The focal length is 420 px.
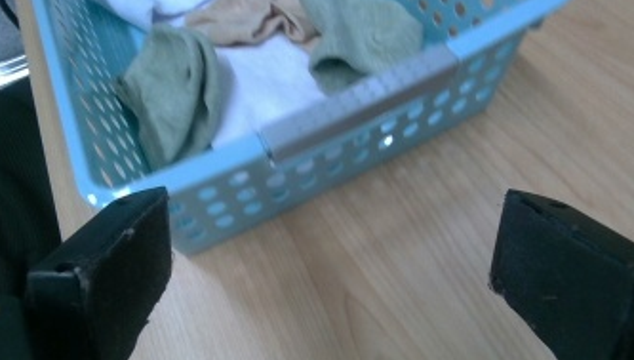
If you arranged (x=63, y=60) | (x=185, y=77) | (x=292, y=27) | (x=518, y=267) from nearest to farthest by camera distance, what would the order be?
(x=518, y=267), (x=63, y=60), (x=185, y=77), (x=292, y=27)

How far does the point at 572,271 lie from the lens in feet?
0.249

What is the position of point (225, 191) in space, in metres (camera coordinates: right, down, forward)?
(-0.039, 0.005, 0.174)

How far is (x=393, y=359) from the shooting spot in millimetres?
183

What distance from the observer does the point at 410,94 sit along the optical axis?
0.526 feet

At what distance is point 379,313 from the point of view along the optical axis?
0.194 m

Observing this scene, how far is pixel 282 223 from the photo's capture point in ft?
0.720

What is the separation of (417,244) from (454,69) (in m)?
0.088

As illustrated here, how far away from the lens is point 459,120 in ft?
0.785

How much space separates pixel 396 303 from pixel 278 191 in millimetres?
77

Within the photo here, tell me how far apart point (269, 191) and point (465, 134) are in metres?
0.119

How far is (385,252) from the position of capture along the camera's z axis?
0.208 metres

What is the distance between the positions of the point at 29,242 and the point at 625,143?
351mm

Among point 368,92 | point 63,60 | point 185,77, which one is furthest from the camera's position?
point 185,77

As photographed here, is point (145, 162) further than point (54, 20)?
Yes

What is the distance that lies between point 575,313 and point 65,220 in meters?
0.245

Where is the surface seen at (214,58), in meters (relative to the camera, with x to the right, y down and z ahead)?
(-0.054, -0.064, 0.217)

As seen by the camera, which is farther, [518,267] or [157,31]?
[157,31]

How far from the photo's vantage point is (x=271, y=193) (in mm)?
197

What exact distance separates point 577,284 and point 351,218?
0.146m

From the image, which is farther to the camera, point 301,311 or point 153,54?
point 153,54

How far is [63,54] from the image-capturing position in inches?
7.35

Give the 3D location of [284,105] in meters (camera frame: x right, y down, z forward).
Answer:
(-0.018, -0.041, 0.229)
